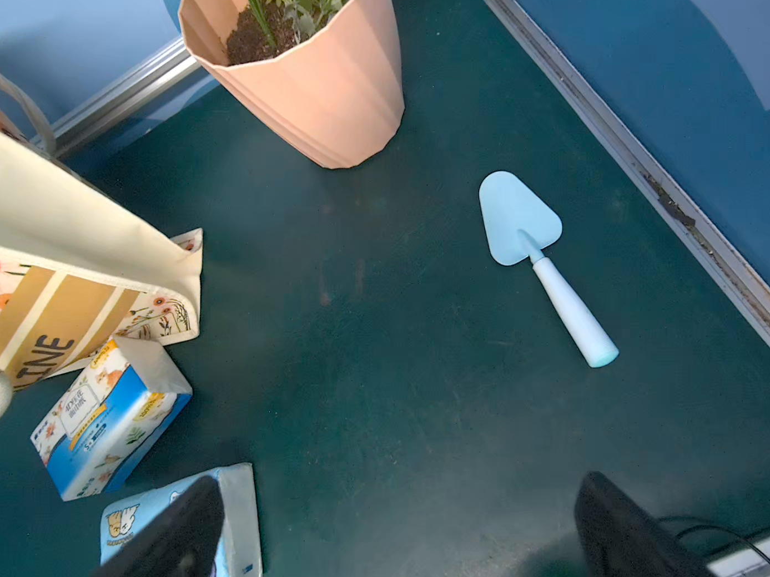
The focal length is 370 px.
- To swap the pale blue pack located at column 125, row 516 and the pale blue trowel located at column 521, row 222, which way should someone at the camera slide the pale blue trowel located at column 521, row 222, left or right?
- left
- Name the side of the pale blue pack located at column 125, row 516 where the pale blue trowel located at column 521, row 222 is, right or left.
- right
